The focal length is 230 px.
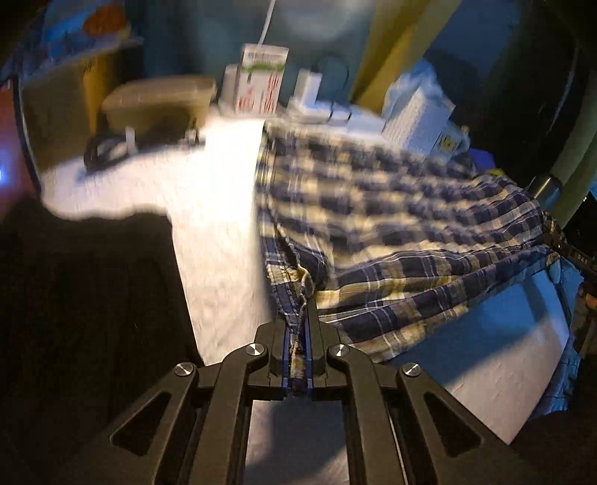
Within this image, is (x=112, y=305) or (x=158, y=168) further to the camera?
(x=158, y=168)

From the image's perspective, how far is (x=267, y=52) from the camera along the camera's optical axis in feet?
0.742

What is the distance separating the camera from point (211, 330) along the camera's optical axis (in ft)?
0.417

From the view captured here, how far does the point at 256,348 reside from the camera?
0.248ft

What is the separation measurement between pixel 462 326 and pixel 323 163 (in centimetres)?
22.5

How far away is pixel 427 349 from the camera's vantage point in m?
0.149

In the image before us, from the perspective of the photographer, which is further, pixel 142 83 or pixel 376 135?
pixel 376 135

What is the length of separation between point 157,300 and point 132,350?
1.28 inches

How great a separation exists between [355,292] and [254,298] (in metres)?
0.066

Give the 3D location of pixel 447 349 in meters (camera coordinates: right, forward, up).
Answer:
(0.130, 0.152, -0.088)

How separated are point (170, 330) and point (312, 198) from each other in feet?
0.506

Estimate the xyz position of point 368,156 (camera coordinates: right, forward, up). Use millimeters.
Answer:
(95, 273, 119)

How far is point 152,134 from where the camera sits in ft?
0.664

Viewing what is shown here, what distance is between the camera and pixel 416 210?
8.84 inches

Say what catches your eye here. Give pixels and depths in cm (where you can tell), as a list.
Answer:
- plaid pants (403, 239): 19.0 cm
- white perforated basket (414, 116): 31.8 cm
- coiled black cable (105, 149)
- tan plastic container (157, 108): 20.1 cm
- milk carton (261, 80): 25.9 cm
- white textured cloth (220, 239): 16.9 cm

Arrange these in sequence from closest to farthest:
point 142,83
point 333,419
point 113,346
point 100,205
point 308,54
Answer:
point 113,346
point 333,419
point 100,205
point 142,83
point 308,54

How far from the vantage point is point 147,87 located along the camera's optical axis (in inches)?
8.51

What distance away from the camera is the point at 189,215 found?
174mm
